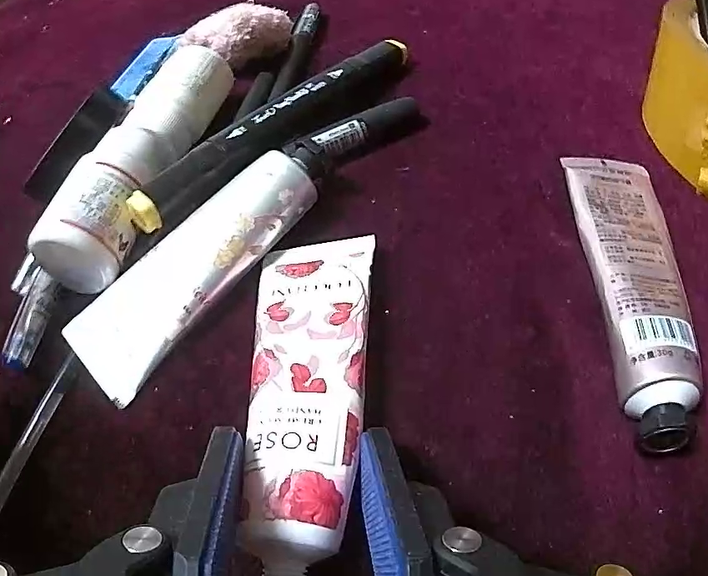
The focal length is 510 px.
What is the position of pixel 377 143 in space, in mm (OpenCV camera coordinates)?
(10, -56, 195)

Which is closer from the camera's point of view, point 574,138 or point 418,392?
point 418,392

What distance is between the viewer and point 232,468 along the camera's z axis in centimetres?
10.3

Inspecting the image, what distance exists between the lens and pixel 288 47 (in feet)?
0.772

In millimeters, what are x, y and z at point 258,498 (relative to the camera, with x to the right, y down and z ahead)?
(-22, 50, 113)

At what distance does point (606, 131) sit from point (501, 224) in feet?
0.242

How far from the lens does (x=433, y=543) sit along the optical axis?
7.9 centimetres

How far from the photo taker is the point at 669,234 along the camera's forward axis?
0.505ft

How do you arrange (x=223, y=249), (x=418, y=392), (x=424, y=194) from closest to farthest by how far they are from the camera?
(x=418, y=392), (x=223, y=249), (x=424, y=194)

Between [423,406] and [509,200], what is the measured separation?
3.12 inches

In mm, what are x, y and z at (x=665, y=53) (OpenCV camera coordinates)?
(125, -93, 161)

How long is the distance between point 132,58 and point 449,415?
285 mm

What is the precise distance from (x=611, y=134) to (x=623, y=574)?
0.169 m

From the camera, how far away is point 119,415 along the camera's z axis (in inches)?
5.55

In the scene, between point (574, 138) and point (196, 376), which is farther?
point (574, 138)

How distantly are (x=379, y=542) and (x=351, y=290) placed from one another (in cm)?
7.3

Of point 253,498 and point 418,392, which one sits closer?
point 253,498

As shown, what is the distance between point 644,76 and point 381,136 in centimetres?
13.9

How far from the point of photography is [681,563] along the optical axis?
9.6 centimetres

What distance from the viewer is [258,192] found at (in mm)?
162

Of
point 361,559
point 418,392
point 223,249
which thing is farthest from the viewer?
point 223,249

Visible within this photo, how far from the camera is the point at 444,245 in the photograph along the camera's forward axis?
0.532ft

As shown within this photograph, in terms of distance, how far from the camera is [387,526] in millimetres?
87
